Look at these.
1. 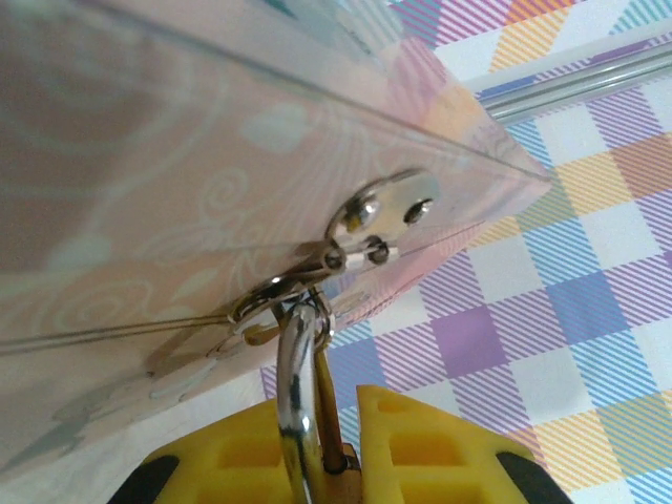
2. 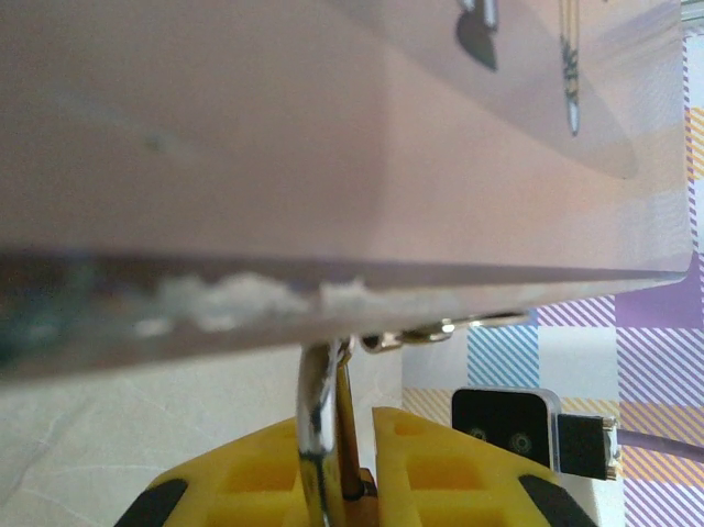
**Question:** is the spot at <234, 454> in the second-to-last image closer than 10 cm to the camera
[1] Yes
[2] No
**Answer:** [1]

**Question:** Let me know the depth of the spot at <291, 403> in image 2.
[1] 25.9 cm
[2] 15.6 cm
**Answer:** [1]

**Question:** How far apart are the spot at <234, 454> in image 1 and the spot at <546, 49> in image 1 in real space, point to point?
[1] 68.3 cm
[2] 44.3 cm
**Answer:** [1]

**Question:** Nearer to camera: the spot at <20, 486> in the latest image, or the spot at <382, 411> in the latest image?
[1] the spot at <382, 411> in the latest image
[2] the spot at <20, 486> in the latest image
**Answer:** [1]

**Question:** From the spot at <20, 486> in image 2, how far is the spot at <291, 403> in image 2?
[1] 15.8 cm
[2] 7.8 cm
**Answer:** [1]

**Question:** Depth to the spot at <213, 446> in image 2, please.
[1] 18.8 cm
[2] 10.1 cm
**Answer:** [1]

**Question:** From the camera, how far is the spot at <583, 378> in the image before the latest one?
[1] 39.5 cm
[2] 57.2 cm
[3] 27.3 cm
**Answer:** [2]

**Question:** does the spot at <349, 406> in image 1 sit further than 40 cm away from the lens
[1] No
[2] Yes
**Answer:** [2]

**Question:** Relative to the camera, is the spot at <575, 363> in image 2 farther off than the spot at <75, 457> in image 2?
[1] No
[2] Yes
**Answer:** [2]

